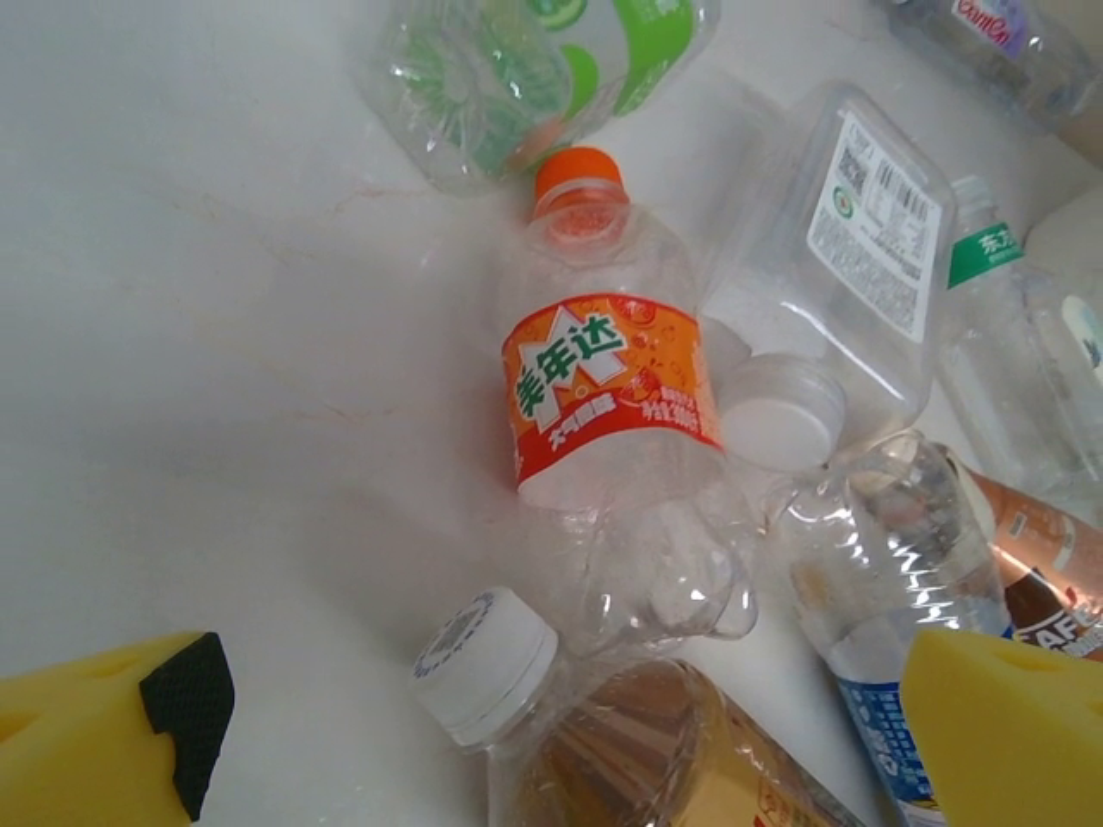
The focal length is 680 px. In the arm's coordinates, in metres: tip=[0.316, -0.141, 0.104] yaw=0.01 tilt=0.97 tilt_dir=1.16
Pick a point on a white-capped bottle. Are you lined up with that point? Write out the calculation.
White-capped bottle: pixel (492, 662)
Where the gripper would land if lowered vertically: (427, 677)
Gap right in the picture ≈ 0.010 m
Gap up in the picture ≈ 0.002 m
Picture right, in the arm's axes = (cos(yaw), sin(yaw)) = (cos(0.01), sin(0.01)) = (1.000, 0.010)
Picture up, in the arm's axes = (-sin(yaw), cos(yaw)) = (-0.010, 1.000)
Move = gap right × picture right + gap up × picture up = 0.010 × (1.000, 0.010) + 0.002 × (-0.010, 1.000) = (0.010, 0.002) m
New position = tip + move = (0.316, -0.141) + (0.010, 0.002) = (0.326, -0.139) m
Length of the move = √(0.010² + 0.002²) = 0.010 m
Lined up (within 0.02 m)? 0.010 < 0.02, so yes
